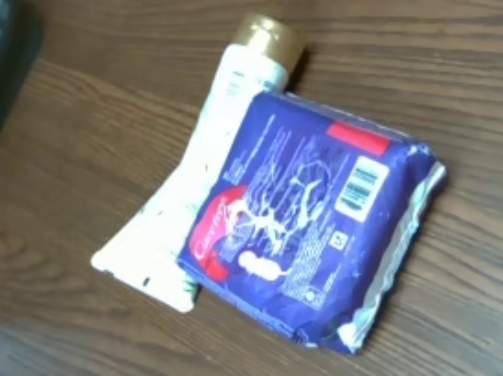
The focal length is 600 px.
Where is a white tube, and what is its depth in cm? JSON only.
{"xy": [190, 175], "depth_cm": 41.6}
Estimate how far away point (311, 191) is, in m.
0.338
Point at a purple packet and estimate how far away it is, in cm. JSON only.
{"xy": [301, 213], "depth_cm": 33.8}
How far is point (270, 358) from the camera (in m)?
0.394
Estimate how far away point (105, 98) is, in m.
0.525
